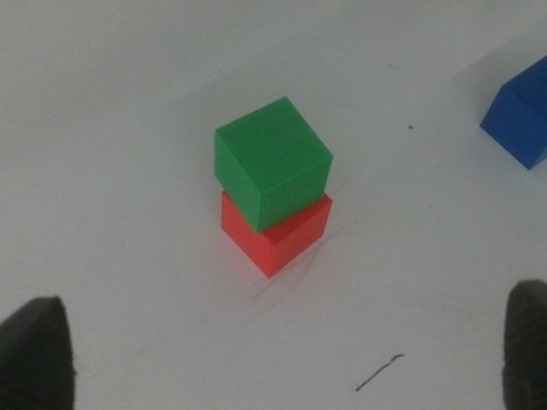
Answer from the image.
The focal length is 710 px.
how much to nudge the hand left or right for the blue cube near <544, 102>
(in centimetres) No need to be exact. Right by 18 centimeters
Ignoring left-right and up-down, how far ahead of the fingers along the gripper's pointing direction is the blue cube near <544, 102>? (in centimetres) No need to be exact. Roughly 36 centimeters
